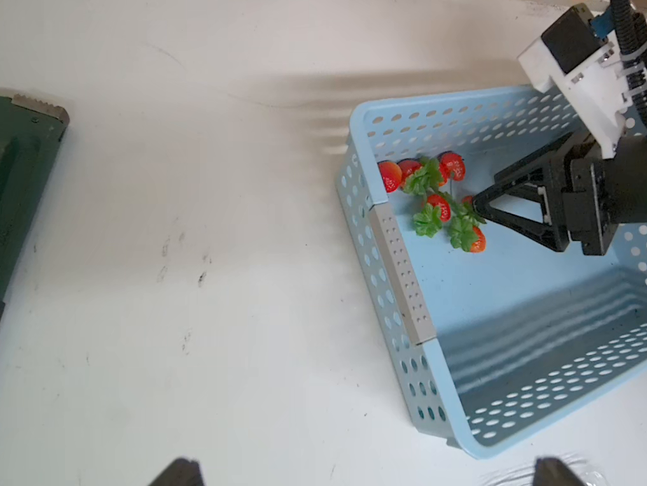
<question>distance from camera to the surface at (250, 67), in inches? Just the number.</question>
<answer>14.2</answer>
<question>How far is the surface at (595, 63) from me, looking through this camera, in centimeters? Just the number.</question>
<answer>27.0</answer>
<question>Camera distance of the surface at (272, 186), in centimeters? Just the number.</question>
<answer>33.2</answer>
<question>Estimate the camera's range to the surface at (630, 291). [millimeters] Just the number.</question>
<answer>383</answer>
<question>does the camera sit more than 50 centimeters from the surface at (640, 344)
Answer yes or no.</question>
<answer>no</answer>
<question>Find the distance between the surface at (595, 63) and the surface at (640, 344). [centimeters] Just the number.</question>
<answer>20.0</answer>
